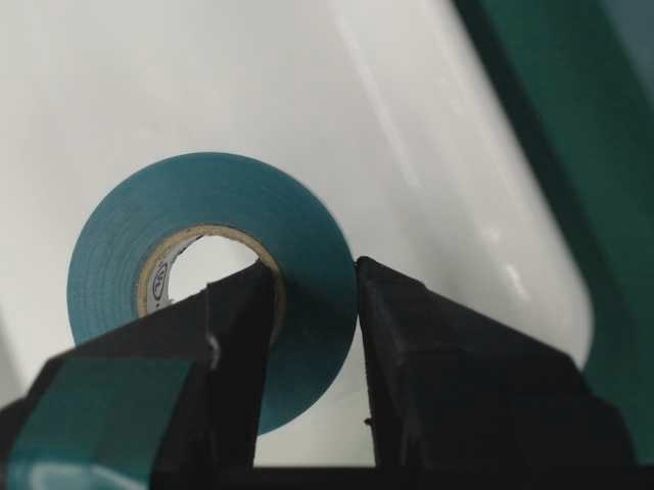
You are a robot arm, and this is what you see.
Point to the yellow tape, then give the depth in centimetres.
I can't see the yellow tape here.
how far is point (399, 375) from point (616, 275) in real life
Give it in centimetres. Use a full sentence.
The vector from point (616, 275) to point (399, 375) has a length of 19.0cm.
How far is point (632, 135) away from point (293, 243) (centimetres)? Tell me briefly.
The straight-line distance between point (632, 135) and point (293, 243) is 18.0cm.
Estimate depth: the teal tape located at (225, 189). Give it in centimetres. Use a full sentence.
The teal tape located at (225, 189) is at a depth of 15.1cm.
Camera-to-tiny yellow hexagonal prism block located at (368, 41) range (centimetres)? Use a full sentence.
There isn't a tiny yellow hexagonal prism block in this view.
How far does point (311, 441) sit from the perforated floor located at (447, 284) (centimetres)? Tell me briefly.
No perforated floor in view, so I can't say.
